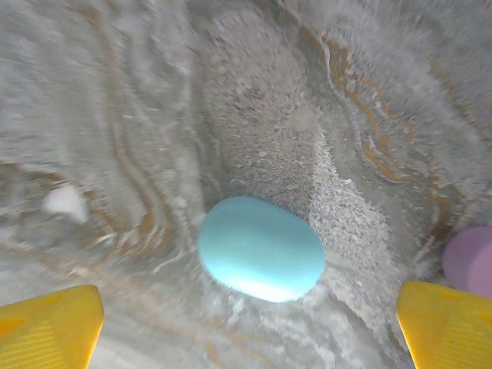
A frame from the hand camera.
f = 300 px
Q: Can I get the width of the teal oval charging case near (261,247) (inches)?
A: About 1.7 inches.
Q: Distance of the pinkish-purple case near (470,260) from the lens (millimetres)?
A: Estimated at 144 millimetres.
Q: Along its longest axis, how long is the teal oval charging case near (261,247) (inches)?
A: Best guess, 2.4 inches.
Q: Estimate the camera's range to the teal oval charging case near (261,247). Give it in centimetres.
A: The depth is 13.3 centimetres.
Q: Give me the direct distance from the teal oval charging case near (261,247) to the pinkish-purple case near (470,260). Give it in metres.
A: Somewhere around 0.103 metres.
